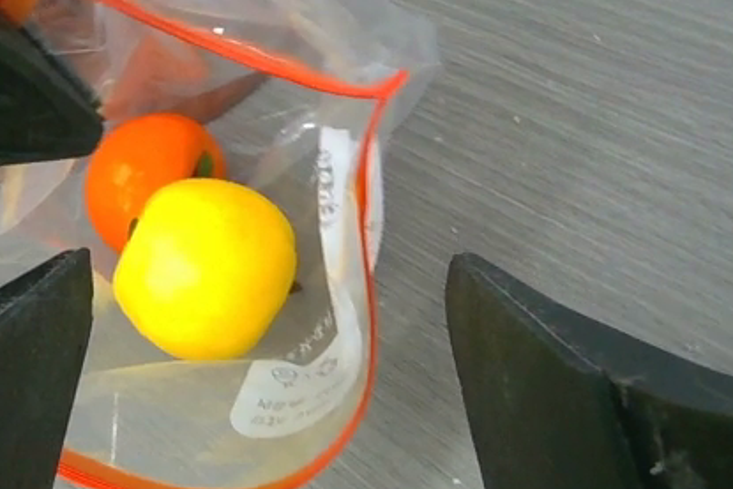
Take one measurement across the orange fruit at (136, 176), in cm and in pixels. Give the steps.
Actual size ≈ 7.3 cm
Opposite edges: (87, 211), (204, 129)
Size in pixels = sqrt((204 - 87)^2 + (211 - 129)^2) = 143 px
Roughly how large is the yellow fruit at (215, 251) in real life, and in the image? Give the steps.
Actual size ≈ 7.7 cm
Opposite edges: (168, 354), (245, 187)
Size in pixels = sqrt((245 - 168)^2 + (354 - 187)^2) = 184 px
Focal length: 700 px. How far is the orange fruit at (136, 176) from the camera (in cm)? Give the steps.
Depth = focal length * actual size / size in pixels = 700 * 7.3 / 143 = 35.7 cm
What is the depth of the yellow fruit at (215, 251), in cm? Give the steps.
Depth = focal length * actual size / size in pixels = 700 * 7.7 / 184 = 29.3 cm
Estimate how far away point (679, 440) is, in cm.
6.5
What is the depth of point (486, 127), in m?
0.38
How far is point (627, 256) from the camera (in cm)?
32.3
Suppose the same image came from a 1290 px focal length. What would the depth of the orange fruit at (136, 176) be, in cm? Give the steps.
Depth = focal length * actual size / size in pixels = 1290 * 7.3 / 143 = 65.9 cm
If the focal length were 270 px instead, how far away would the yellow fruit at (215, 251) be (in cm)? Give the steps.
Depth = focal length * actual size / size in pixels = 270 * 7.7 / 184 = 11.3 cm
